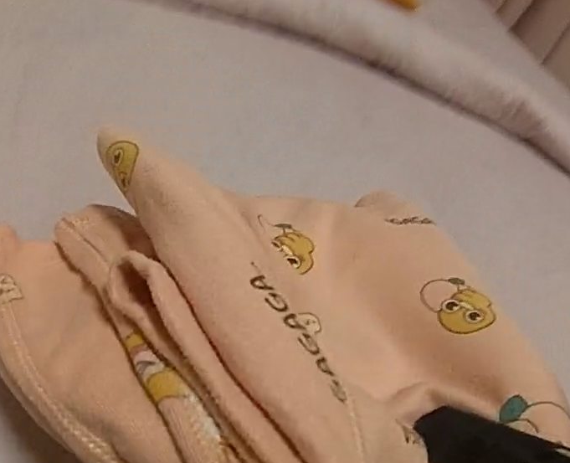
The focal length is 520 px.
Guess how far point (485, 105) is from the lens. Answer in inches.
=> 26.0in
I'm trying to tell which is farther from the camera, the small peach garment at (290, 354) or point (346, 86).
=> point (346, 86)
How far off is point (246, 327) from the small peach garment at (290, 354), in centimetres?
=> 1.1cm
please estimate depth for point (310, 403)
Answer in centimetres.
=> 9.7cm
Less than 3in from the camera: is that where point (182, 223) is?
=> nope
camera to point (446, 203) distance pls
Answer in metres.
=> 0.442m
